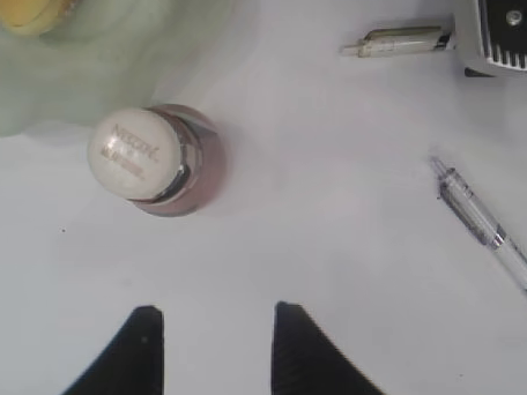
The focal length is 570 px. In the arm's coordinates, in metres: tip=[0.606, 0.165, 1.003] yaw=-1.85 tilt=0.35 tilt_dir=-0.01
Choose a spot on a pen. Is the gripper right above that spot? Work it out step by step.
Pen: at (455, 192)
Where the gripper would land: (247, 237)
Gap right in the picture: about 0.123 m
Gap up in the picture: about 0.029 m
Picture right, in the arm's axes = (cos(yaw), sin(yaw)) = (cos(-1.85), sin(-1.85)) = (-0.276, -0.961)
Picture up, in the arm's axes = (-sin(yaw), cos(yaw)) = (0.961, -0.276)
Move = gap right * picture right + gap up * picture up = 0.123 * (-0.276, -0.961) + 0.029 * (0.961, -0.276) = (-0.006, -0.126) m
New position = tip + move = (0.606, 0.165) + (-0.006, -0.126) = (0.600, 0.039) m
Length of the move = sqrt((-0.006)^2 + (-0.126)^2) = 0.126 m
Lined up (within 0.02 m)? 0.126 >= 0.02, so no
